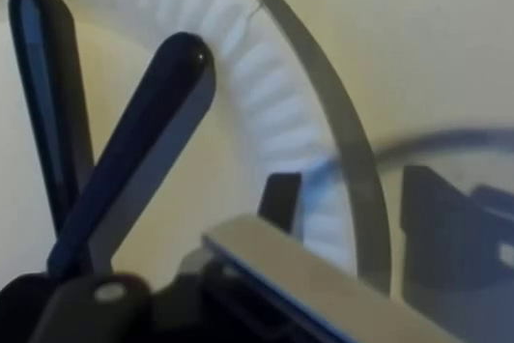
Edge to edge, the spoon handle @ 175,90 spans 0.021 m.
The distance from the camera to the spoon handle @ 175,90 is 0.216 m.
